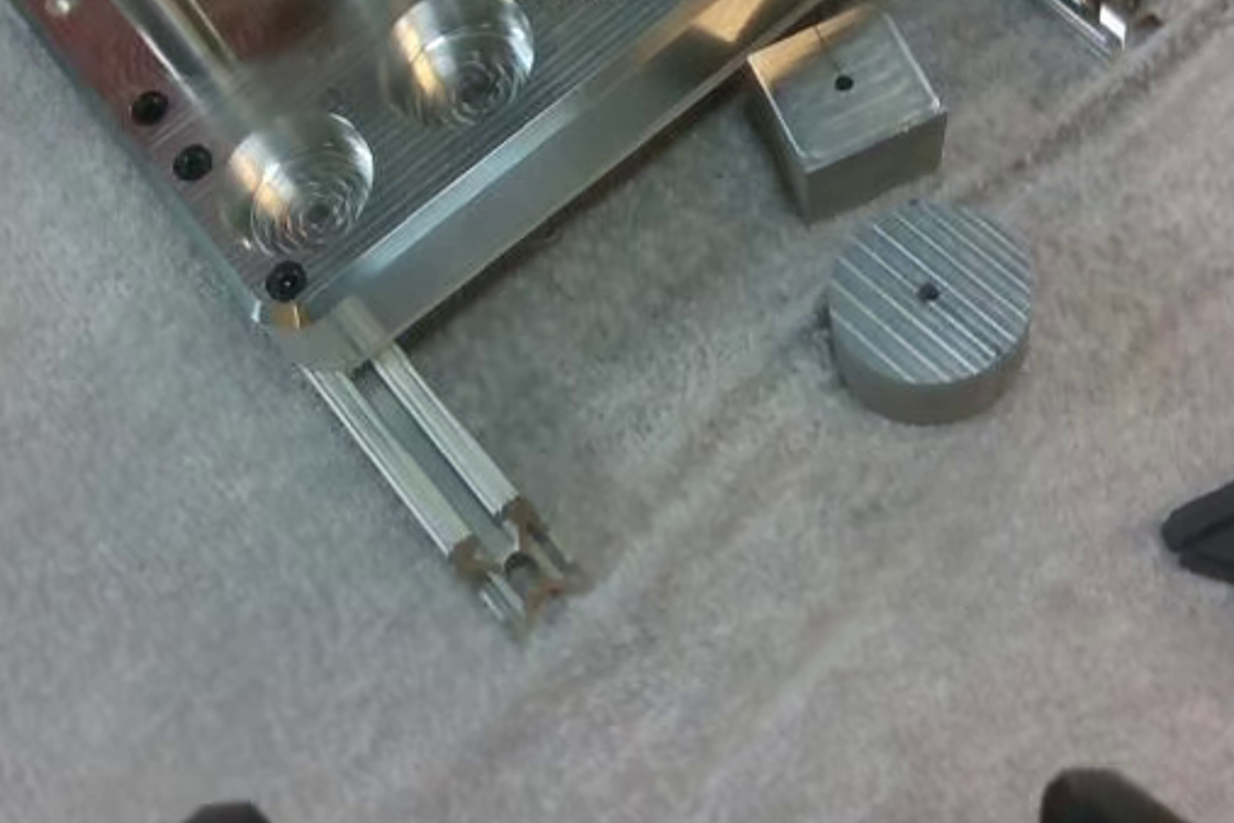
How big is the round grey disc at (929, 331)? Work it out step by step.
True span ≈ 5.5 cm
Opposite edges: (929, 203), (929, 422)
Apparent span = 422 - 203 = 219 px
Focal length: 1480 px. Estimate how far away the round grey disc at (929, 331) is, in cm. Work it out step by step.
Distance from the camera = focal length * true span / apparent span = 1480 * 5.5 / 219 = 37.2 cm
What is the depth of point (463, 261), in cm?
38.9
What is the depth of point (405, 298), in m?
0.38
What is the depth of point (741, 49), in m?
0.40
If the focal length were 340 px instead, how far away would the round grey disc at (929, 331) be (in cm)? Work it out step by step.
Distance from the camera = focal length * true span / apparent span = 340 * 5.5 / 219 = 8.5 cm
